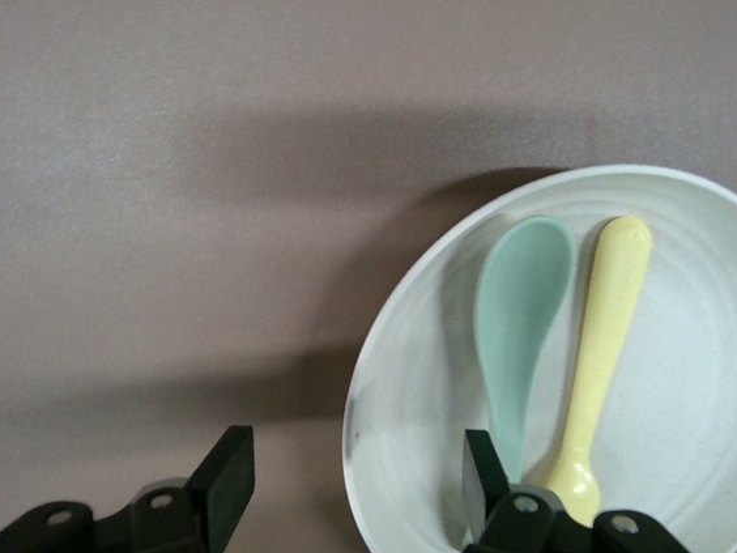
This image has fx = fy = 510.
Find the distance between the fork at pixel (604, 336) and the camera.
approximately 20.4cm
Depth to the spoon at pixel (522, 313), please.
approximately 18.8cm
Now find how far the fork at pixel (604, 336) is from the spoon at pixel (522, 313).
approximately 4.4cm
